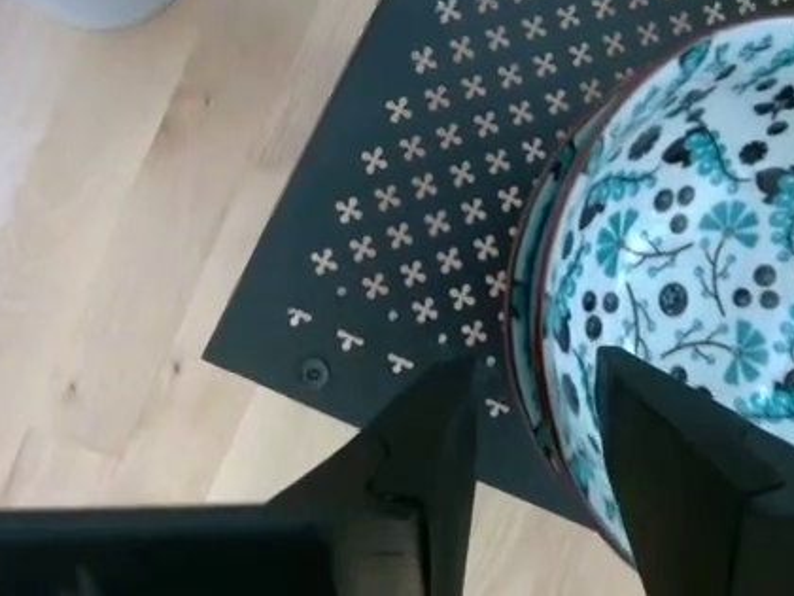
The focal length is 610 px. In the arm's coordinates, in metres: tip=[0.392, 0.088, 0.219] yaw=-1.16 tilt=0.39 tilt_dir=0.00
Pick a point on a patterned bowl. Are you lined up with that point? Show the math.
Patterned bowl: pixel (772, 275)
Spot straight below the gripper: (467, 328)
Offset right in the picture ≈ 0.078 m
Offset up in the picture ≈ 0.016 m
Picture right, in the arm's axes = (cos(yaw), sin(yaw)) = (cos(-1.16), sin(-1.16)) = (0.399, -0.917)
Picture up, in the arm's axes = (-sin(yaw), cos(yaw)) = (0.917, 0.399)
Move = offset right * picture right + offset up * picture up = 0.078 * (0.399, -0.917) + 0.016 * (0.917, 0.399) = (0.046, -0.065) m
Goal = tip + move = (0.392, 0.088) + (0.046, -0.065) = (0.438, 0.023) m
Distance to move = sqrt(0.046^2 + (-0.065)^2) = 0.080 m
Lined up (within 0.02 m)? 0.080 >= 0.02, so no
